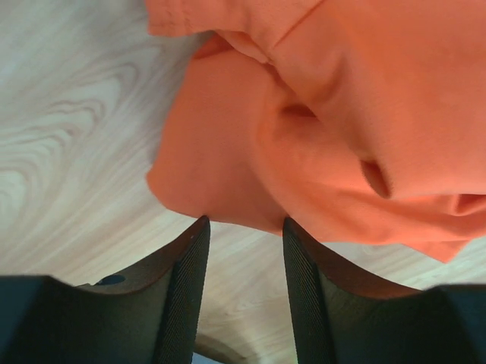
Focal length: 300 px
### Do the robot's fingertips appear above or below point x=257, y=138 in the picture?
below

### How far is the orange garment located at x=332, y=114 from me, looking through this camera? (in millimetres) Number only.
112

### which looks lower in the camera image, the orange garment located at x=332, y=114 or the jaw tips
the jaw tips

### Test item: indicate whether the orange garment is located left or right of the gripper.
right

